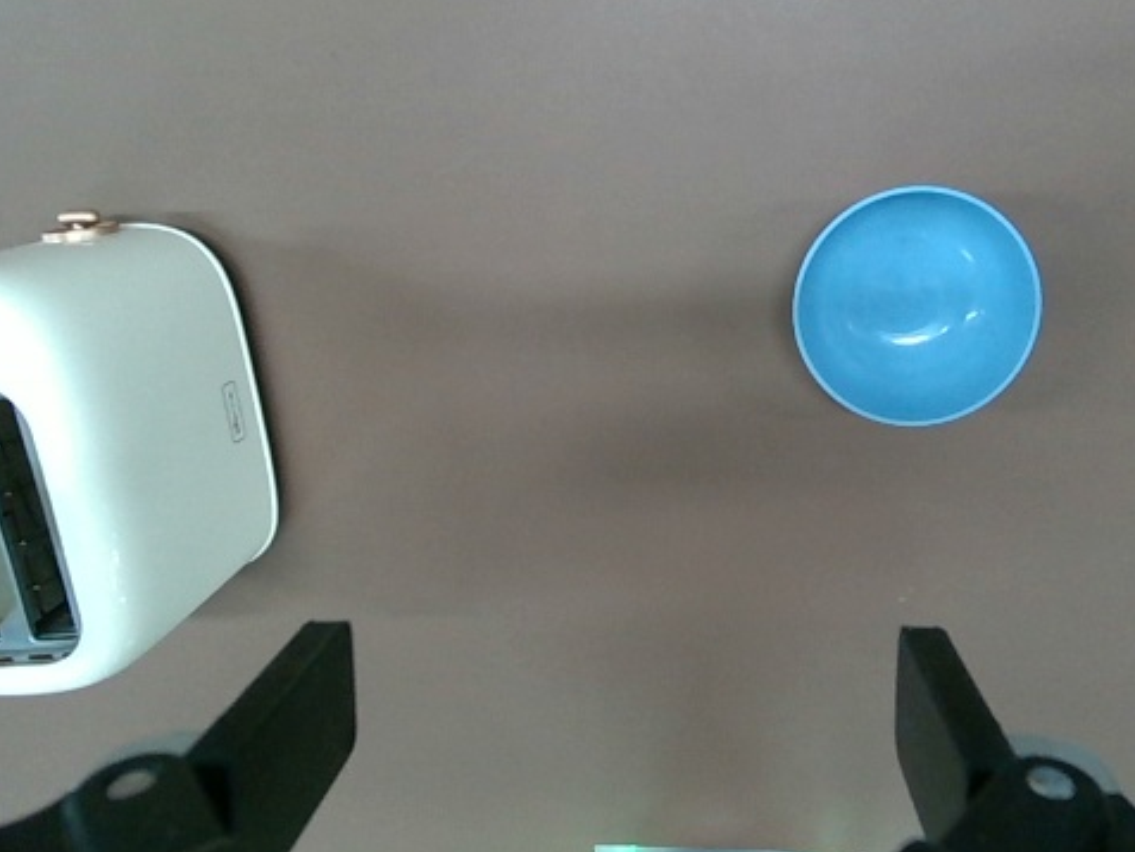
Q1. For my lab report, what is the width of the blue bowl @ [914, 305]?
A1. approximately 5.4 in

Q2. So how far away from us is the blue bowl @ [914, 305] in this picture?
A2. approximately 21.4 in

